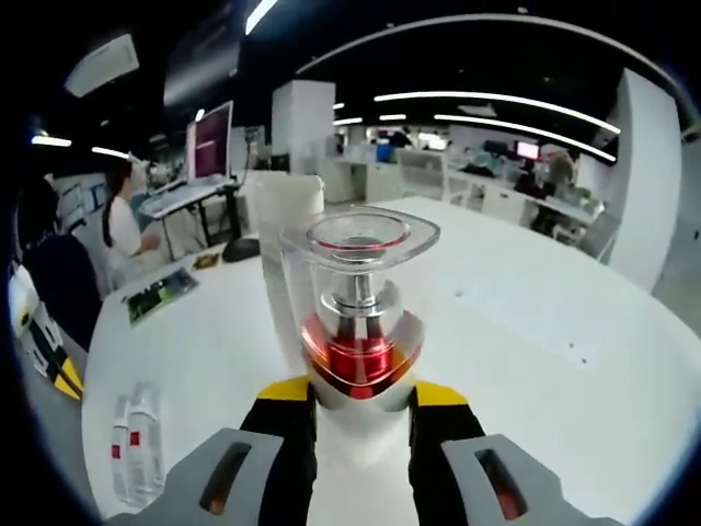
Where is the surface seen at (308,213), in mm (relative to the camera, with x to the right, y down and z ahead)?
(-22, -23, 84)

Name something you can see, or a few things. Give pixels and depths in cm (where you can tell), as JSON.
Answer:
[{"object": "monitor", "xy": [210, 140], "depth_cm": 51.1}, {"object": "seated person", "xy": [121, 225]}]

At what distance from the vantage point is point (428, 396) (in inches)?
3.39

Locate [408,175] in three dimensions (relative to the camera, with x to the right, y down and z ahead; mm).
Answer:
(358, -825, 1802)

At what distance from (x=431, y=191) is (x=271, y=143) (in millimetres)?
3777

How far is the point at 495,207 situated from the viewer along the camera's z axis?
178.2 centimetres

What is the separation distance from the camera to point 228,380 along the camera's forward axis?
0.196m

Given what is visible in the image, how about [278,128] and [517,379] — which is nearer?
[517,379]

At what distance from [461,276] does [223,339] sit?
0.388 metres

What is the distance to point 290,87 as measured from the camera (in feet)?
9.756

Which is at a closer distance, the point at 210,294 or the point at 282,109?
the point at 210,294

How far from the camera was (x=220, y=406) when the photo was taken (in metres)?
0.168

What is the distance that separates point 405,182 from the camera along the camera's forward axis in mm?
1861

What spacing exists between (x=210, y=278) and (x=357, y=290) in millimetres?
410

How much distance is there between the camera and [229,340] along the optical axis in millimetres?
246

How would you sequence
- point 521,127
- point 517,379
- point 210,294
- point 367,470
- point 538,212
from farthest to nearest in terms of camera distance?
point 521,127 → point 538,212 → point 210,294 → point 517,379 → point 367,470

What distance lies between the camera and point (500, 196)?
172.9cm
